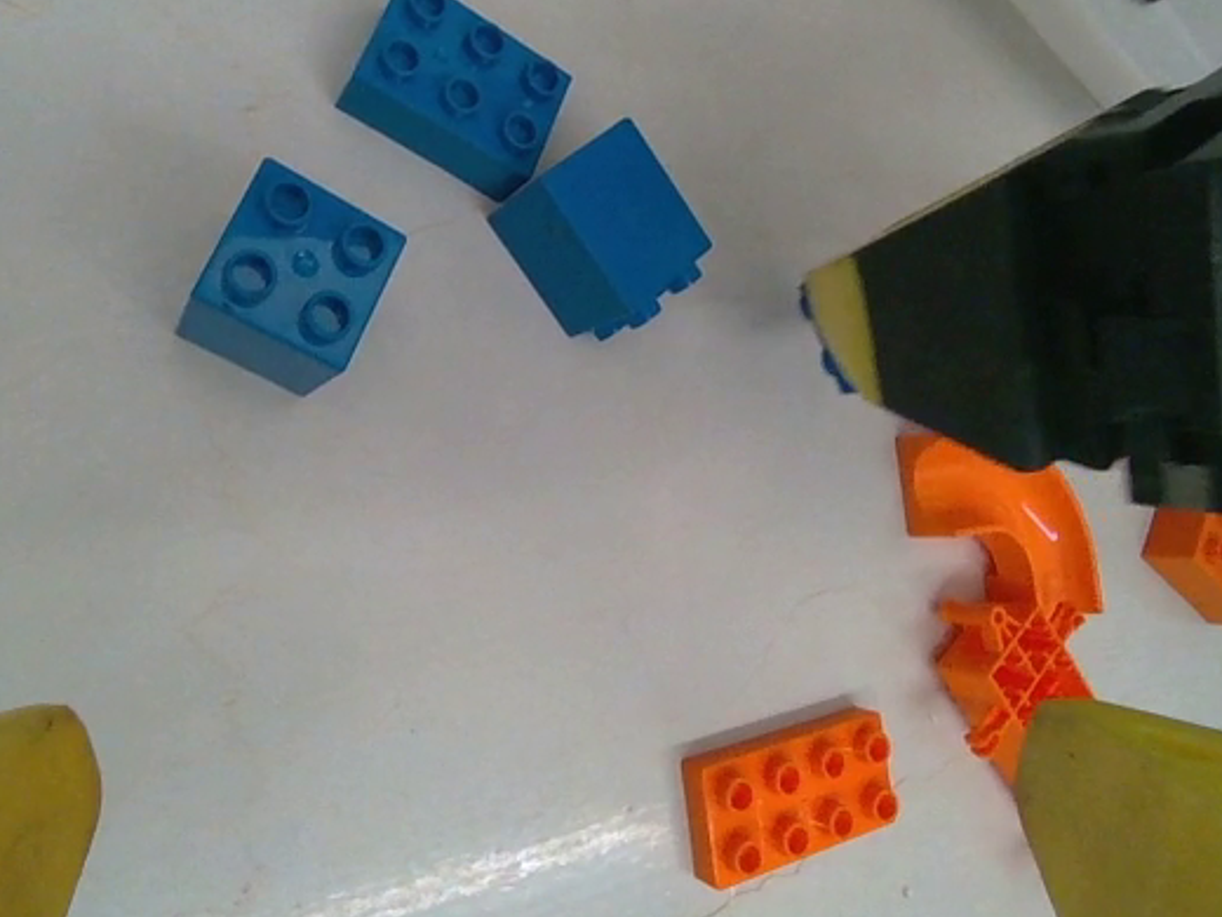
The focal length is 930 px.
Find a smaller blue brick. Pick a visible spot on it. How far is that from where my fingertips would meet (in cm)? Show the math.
Where the fingertips would meet: at (554, 751), depth ≈ 9.4 cm
Smaller blue brick: at (447, 85), depth ≈ 21.2 cm
Ahead = object depth - fingertip depth = 21.2 - 9.4 = 11.8 cm
Right of the fingertips ≈ -2.3 cm
Down from the fingertips ≈ -10.9 cm
Distance = √(ahead² + right² + down²) = √(11.8² + (-2.3)² + (-10.9)²) = 16.2 cm
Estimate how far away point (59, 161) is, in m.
0.195
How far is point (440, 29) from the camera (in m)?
0.217
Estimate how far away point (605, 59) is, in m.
0.260
